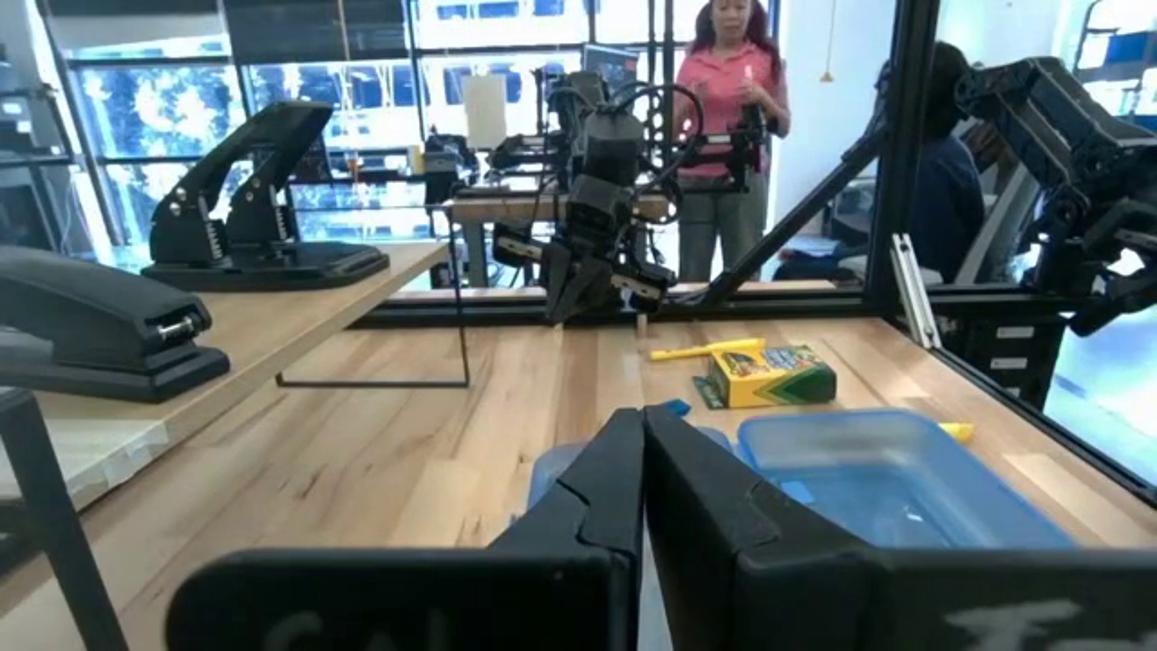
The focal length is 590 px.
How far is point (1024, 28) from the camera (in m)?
3.357
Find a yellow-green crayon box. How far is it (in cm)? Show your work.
Position in the image: (778, 377)
Edges: (709, 380), (834, 373)
Size in the image = sqrt((834 - 709)**2 + (380 - 373)**2) = 125 px
Real size ~ 11.4 cm
Distance = focal length * real size / size in the image = 590 * 11.4 / 125 = 53.8 cm
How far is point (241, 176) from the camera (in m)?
0.438
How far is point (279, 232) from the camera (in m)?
0.461
